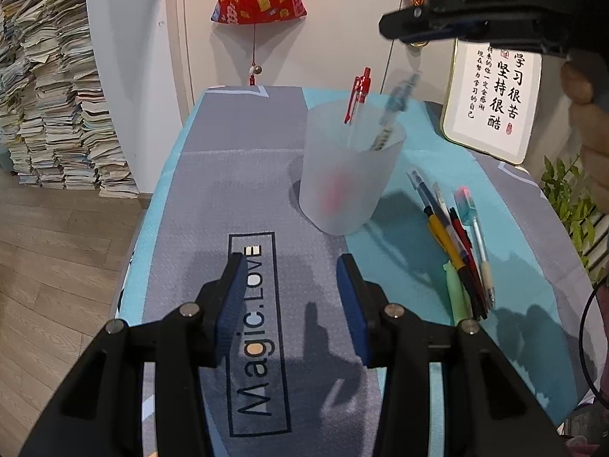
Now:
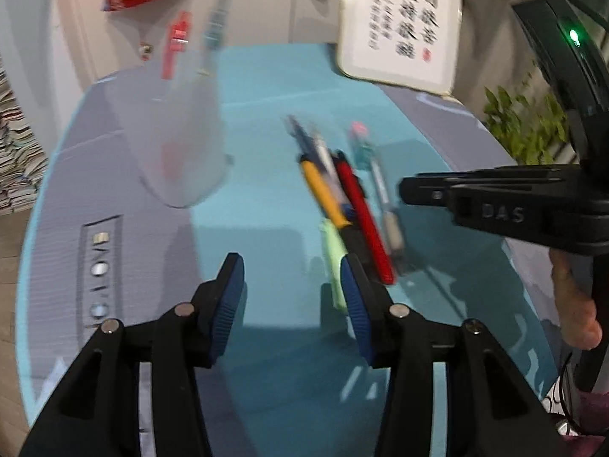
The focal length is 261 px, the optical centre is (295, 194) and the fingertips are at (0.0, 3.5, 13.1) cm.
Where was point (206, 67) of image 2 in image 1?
[390, 125]
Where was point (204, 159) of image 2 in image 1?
[368, 198]
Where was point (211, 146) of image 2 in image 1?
[379, 190]
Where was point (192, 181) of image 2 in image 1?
[353, 215]
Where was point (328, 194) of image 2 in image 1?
[451, 243]
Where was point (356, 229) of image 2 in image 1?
[468, 272]
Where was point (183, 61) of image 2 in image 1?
[361, 111]
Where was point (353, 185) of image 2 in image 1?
[464, 237]
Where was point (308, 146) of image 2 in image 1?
[431, 201]
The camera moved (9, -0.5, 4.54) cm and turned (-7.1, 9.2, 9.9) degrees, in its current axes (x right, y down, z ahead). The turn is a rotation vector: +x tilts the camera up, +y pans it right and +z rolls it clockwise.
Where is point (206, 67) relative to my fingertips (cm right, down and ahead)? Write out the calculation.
Match in image 1: (390, 125)
Lens distortion: too large to triangulate
Depth by eye ≈ 13.6 cm
Right of the camera ≈ -5.3 cm
Down from the camera ≈ -7.6 cm
Offset = (right, down, depth) - fingertips = (-5.3, -7.6, 13.6) - (0.0, 3.5, 13.1) = (-5.3, -11.1, 0.5) cm
If I closed now, would that point be between the fingertips? no
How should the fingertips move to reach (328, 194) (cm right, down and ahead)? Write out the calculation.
Match in image 1: (451, 243)
Lens distortion: too large to triangulate
Depth by eye ≈ 18.8 cm
Right of the camera = (x - centre x) × depth / focal length = (328 - 295) × 18.8 / 261 = 2.4 cm
Down from the camera = (y - centre y) × depth / focal length = (194 - 194) × 18.8 / 261 = 0.0 cm
Offset = (right, down, depth) - fingertips = (2.4, 0.0, 18.8) - (0.0, 3.5, 13.1) = (2.4, -3.5, 5.7) cm
If I closed now, would that point be between the fingertips? no
